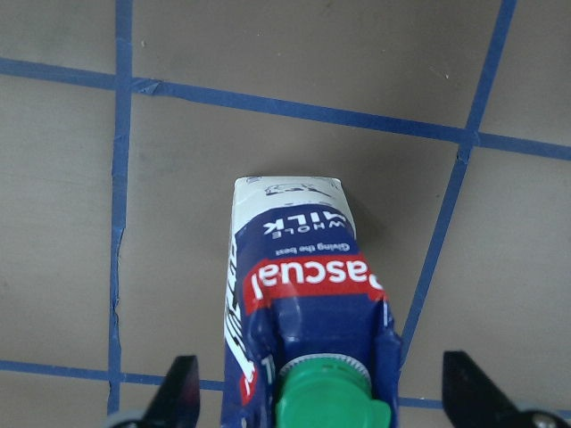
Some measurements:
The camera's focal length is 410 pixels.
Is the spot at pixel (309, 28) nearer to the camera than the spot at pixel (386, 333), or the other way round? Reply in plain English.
the spot at pixel (386, 333)

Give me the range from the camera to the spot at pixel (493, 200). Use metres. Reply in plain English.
The depth is 0.307 m.

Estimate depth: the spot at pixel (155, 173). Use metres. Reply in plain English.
Looks like 0.288 m.

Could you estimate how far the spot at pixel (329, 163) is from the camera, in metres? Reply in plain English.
0.292 m.

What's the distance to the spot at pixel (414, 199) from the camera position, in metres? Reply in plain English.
It's 0.304 m away.

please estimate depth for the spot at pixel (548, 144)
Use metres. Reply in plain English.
Somewhere near 0.294 m.

